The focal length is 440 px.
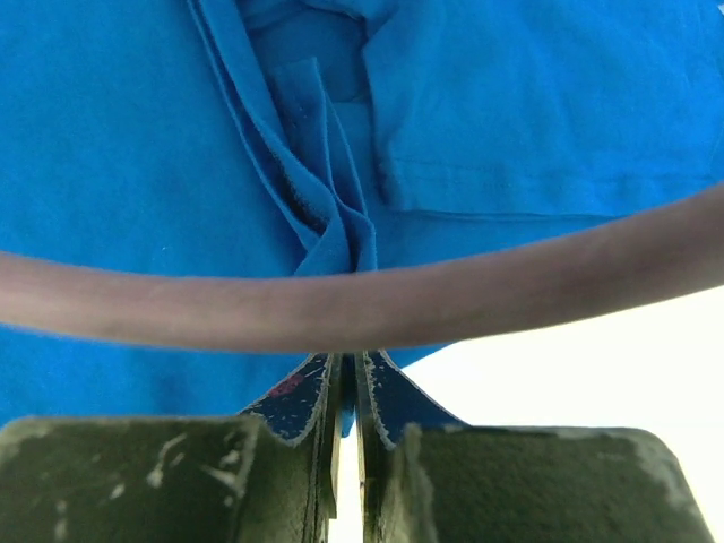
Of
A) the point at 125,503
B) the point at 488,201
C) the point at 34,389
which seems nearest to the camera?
the point at 125,503

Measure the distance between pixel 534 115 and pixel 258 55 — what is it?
0.12 meters

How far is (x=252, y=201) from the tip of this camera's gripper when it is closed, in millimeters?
70

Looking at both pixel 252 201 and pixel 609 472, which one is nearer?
pixel 609 472

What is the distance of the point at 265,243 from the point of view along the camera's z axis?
0.585 ft

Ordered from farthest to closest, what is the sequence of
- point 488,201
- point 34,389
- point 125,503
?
point 488,201, point 34,389, point 125,503

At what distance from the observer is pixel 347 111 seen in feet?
0.61

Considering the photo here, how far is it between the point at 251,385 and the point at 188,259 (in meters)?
0.06

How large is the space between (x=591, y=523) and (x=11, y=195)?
193 millimetres

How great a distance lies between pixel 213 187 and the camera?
0.17 m

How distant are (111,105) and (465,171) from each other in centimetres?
14.4

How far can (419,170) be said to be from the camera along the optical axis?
0.19 meters

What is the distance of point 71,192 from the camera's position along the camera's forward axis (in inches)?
6.38

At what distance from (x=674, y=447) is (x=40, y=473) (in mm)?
297

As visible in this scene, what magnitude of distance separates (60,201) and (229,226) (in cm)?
6.0

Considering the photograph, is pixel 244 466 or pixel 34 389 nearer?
pixel 244 466

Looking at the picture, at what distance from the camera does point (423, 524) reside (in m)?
0.03

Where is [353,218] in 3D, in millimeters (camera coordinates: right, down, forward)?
(-3, -22, 172)

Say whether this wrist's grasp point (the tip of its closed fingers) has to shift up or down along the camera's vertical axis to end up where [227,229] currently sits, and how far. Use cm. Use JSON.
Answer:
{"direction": "up", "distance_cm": 3.8}

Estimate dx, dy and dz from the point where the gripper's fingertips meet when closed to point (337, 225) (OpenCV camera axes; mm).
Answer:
(-5, -39, 19)

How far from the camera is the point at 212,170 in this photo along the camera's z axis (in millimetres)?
174

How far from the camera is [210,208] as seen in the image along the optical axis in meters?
0.17

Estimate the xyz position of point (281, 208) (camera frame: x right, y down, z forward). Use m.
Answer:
(-0.032, -0.026, 0.175)

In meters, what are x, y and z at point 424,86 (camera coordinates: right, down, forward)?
(0.027, -0.080, 0.188)

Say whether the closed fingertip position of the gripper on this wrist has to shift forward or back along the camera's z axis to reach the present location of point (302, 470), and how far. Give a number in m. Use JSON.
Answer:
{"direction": "back", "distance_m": 0.104}

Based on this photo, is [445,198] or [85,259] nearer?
[85,259]

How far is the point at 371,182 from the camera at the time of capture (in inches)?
7.43
